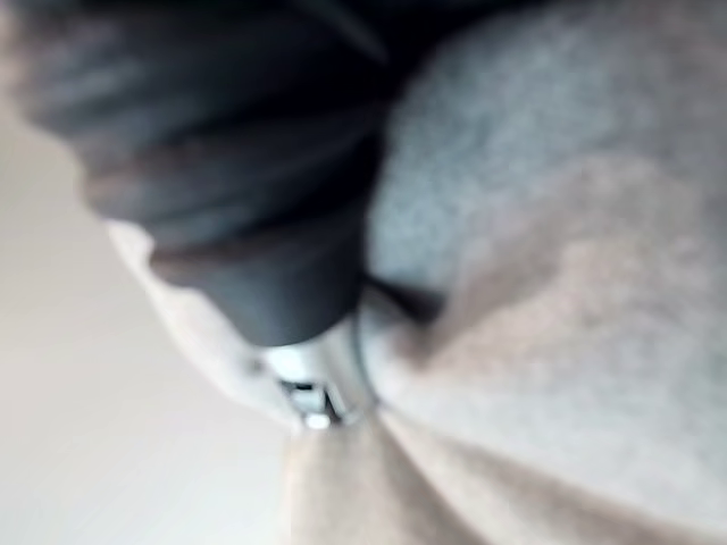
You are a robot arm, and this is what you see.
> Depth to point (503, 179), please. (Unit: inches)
2.8 inches
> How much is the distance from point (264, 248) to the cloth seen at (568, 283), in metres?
0.060 metres
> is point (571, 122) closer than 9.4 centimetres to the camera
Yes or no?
Yes
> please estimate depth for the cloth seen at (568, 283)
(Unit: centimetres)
6.9 centimetres
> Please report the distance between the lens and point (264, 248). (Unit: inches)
2.5 inches
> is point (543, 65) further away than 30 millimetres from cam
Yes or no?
Yes
